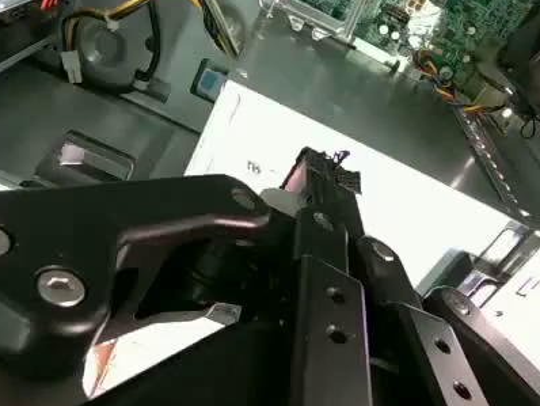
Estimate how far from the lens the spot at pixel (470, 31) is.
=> 30.9cm.
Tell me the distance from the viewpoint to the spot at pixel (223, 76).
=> 35.3cm.
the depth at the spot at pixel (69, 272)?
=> 7.5cm.
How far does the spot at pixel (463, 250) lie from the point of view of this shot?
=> 22.8cm.
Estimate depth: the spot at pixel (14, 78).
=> 31.9cm.
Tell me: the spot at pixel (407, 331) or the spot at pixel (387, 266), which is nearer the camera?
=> The spot at pixel (407, 331).
